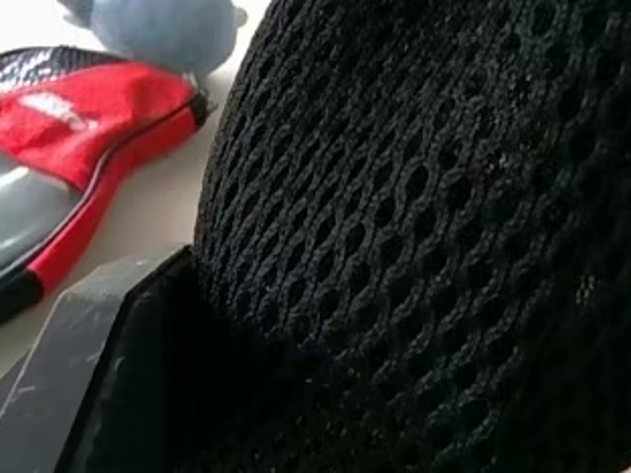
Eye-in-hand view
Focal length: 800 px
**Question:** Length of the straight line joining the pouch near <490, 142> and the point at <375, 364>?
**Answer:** around 2.2 centimeters

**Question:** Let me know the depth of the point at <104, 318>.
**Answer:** around 7.6 centimeters

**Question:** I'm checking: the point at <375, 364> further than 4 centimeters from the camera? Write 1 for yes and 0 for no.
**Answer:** 1

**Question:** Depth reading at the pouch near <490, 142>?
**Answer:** around 6.7 centimeters

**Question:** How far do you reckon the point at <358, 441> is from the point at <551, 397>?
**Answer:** around 1.8 centimeters

